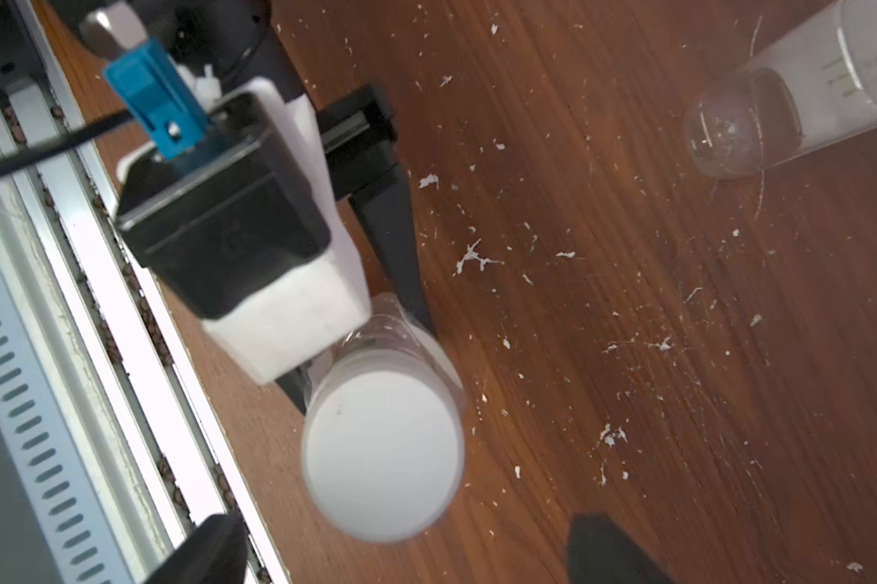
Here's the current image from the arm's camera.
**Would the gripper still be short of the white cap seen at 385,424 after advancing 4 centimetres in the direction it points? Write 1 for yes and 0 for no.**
0

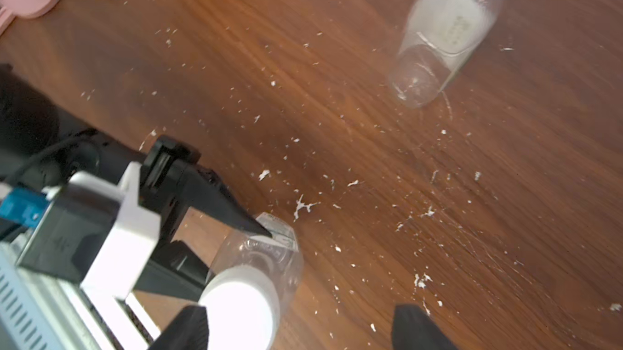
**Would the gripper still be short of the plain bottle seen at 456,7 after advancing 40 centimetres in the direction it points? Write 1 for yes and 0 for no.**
0

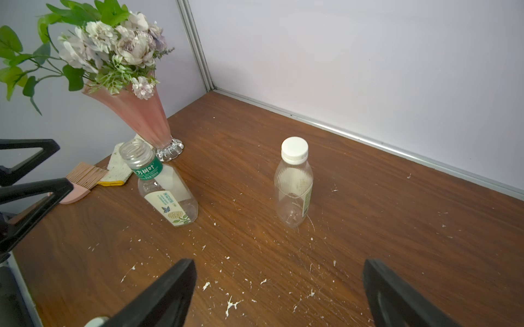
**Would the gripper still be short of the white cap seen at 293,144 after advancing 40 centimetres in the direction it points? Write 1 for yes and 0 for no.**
0

